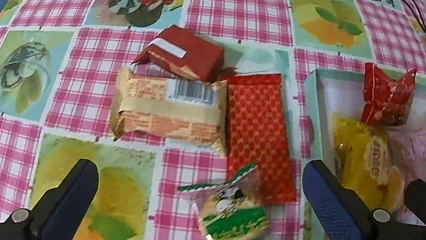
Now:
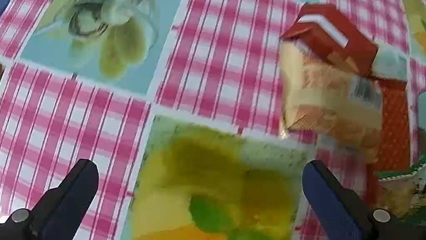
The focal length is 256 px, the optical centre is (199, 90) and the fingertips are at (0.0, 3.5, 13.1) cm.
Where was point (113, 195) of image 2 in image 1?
[21, 189]
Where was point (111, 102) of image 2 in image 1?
[20, 128]
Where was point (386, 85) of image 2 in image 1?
[244, 82]
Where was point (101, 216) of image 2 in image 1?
[15, 203]
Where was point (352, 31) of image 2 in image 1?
[194, 43]
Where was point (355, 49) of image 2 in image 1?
[193, 58]
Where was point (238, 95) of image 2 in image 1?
[97, 113]
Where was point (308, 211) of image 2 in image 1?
[160, 204]
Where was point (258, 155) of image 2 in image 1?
[111, 156]
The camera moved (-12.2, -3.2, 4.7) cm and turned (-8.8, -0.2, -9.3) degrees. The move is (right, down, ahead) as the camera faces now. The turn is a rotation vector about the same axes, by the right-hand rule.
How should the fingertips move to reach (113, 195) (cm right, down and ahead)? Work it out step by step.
Match in image 1: (21, 189)
Lens distortion: too large to triangulate
Depth by eye ≈ 14.7 cm
Right of the camera ≈ -5.5 cm
Down from the camera ≈ 6.7 cm
Offset = (right, down, depth) − fingertips = (-5.5, 6.7, 14.7) − (0.0, 3.5, 13.1) = (-5.5, 3.2, 1.6) cm
Would the fingertips close on that exact spot? no
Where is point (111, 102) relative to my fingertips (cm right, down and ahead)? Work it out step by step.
Match in image 1: (20, 128)
Lens distortion: too large to triangulate
Depth by eye ≈ 16.7 cm
Right of the camera ≈ -6.0 cm
Down from the camera ≈ 0.8 cm
Offset = (right, down, depth) − fingertips = (-6.0, 0.8, 16.7) − (0.0, 3.5, 13.1) = (-6.0, -2.7, 3.6) cm
Would the fingertips close on that exact spot? no
